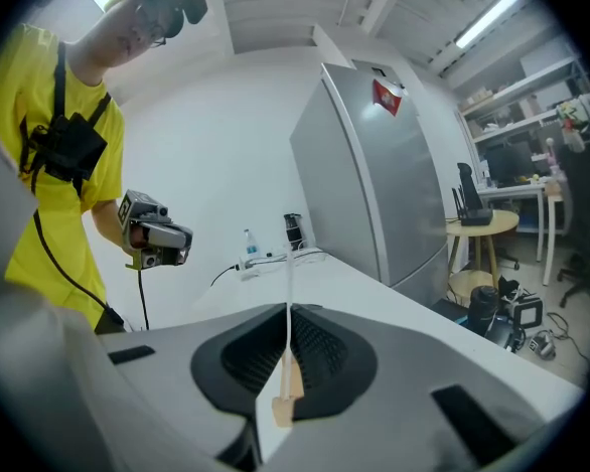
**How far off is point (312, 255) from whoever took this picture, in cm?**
The depth is 73.8 cm.

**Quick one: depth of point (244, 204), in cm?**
Somewhere near 99.4 cm.

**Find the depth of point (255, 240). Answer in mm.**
The camera is 1025 mm from point (255, 240).

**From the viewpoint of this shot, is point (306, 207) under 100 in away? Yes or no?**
yes

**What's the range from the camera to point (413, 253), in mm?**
494 mm or so.

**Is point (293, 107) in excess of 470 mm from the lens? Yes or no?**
yes

